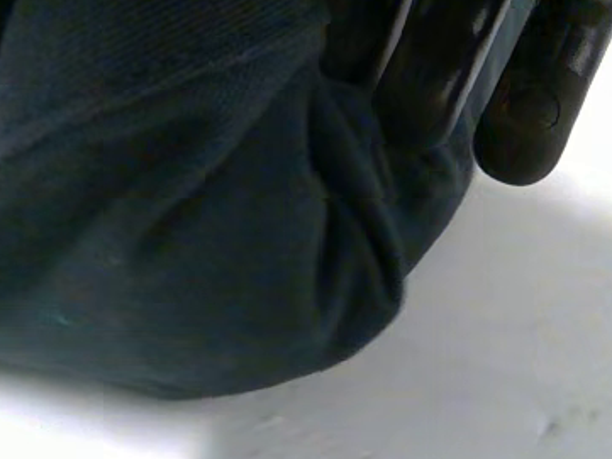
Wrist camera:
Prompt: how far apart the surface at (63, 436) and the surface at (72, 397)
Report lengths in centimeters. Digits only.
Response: 0.8

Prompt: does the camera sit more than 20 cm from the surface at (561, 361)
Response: no

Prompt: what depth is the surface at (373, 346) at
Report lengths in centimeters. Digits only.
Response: 11.9

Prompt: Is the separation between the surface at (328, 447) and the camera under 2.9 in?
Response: no

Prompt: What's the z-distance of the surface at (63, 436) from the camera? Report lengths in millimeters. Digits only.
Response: 101

